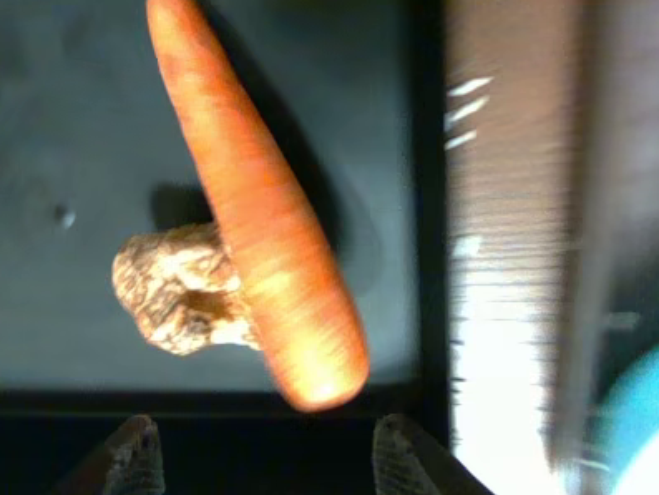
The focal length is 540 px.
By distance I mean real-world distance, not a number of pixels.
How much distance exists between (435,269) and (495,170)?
37 millimetres

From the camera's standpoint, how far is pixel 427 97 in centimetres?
17.1

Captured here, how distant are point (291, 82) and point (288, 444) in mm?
127

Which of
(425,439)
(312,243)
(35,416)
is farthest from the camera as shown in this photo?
(35,416)

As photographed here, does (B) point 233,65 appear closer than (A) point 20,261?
Yes

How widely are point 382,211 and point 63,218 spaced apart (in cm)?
11.6

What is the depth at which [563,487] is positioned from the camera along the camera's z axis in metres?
0.20

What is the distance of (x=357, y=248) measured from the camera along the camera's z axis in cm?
18.5

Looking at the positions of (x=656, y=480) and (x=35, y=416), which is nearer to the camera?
(x=656, y=480)

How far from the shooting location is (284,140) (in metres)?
0.18

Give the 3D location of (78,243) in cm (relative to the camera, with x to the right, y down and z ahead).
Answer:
(-9.4, -0.2, 19.3)

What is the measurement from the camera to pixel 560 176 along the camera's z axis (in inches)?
6.89

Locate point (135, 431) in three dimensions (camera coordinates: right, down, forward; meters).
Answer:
(-0.030, 0.029, 0.081)

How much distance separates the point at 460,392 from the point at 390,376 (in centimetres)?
2.6

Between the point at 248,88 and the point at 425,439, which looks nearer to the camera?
the point at 425,439

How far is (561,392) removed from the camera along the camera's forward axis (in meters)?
0.19

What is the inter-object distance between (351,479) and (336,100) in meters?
0.12

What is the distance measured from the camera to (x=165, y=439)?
0.660ft

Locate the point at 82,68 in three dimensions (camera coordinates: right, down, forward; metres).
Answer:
(-0.084, -0.061, 0.175)

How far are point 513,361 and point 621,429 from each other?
0.04 m

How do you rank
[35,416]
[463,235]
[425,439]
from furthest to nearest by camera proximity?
[35,416], [463,235], [425,439]

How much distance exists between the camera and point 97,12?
0.17 m

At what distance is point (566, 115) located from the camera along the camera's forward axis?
170 mm
